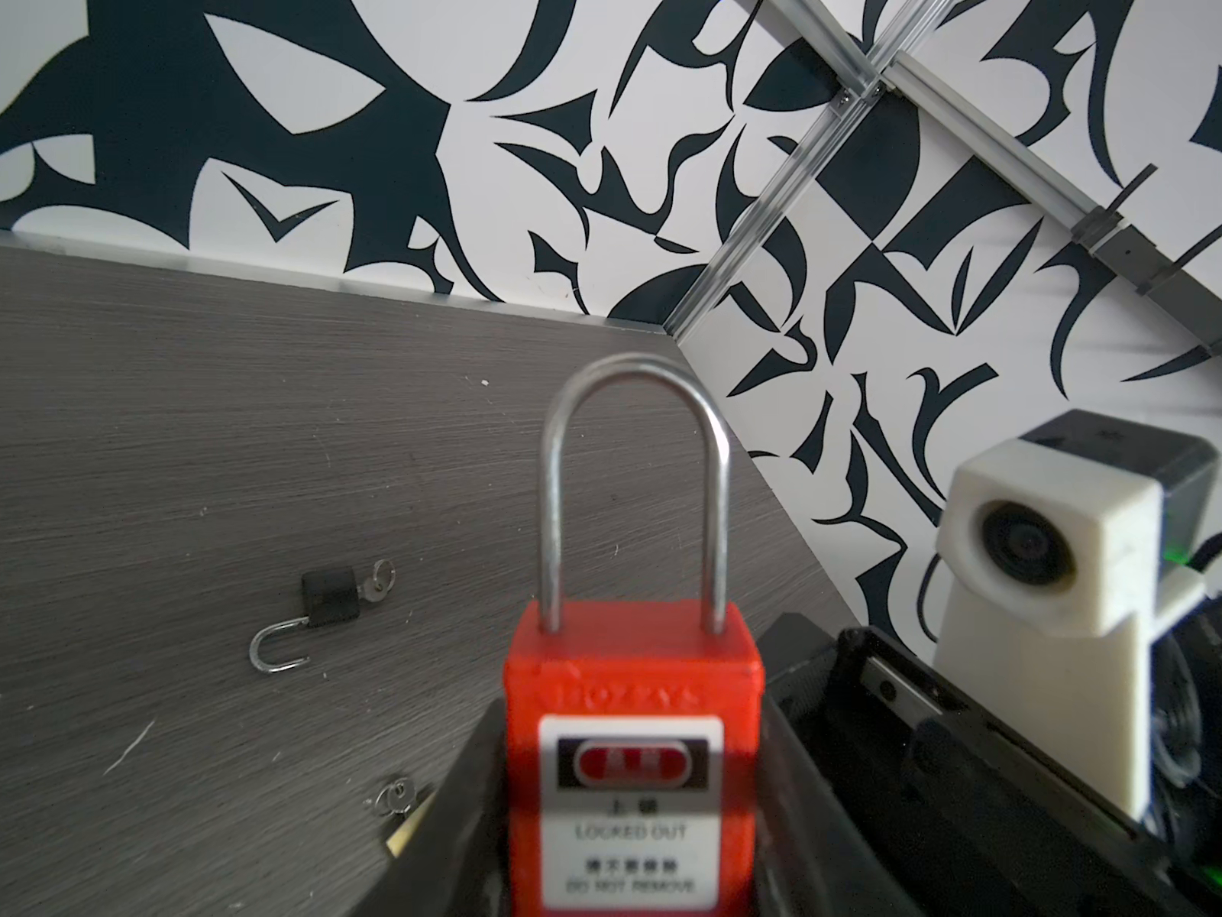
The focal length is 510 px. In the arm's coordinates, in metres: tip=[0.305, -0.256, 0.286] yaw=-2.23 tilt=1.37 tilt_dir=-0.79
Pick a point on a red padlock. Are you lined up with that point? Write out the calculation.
Red padlock: pixel (635, 682)
Spot straight below the gripper: (622, 734)
Error right in the picture ≈ -0.013 m (as if seen from straight overhead; perspective puts the point's pixel right of the landing spot)
Error up in the picture ≈ -0.003 m
Picture right, in the arm's axes = (cos(yaw), sin(yaw)) = (cos(-2.23), sin(-2.23)) = (-0.612, -0.790)
Picture up, in the arm's axes = (-sin(yaw), cos(yaw)) = (0.790, -0.612)
Move = error right * picture right + error up * picture up = -0.013 * (-0.612, -0.790) + (-0.003) * (0.790, -0.612) = (0.006, 0.012) m
Target = tip + move = (0.305, -0.256) + (0.006, 0.012) = (0.311, -0.244) m
Length of the move = sqrt(0.006^2 + 0.012^2) = 0.013 m
Lined up (within 0.02 m)? 0.013 < 0.02, so yes
